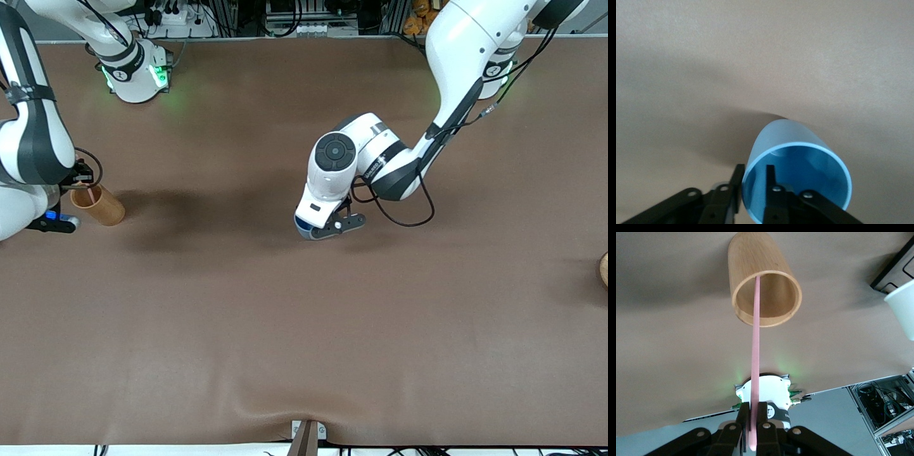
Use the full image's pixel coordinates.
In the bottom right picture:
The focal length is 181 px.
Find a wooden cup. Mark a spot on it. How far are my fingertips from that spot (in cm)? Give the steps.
Where the fingertips would meet: at (754, 410), depth ≈ 16.4 cm
Wooden cup: at (765, 288), depth ≈ 27.1 cm
Forward = object depth − fingertip depth = 27.1 − 16.4 = 10.7 cm
Right of the fingertips ≈ 0.9 cm
Down from the fingertips ≈ -14.5 cm
Straight-line distance = √(forward² + right² + down²) = √(10.7² + 0.9² + (-14.5)²) = 18.0 cm
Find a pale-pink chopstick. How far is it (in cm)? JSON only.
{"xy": [754, 344], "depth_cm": 18.4}
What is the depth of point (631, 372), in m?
0.447
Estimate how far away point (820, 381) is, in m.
0.692
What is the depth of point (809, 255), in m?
0.303
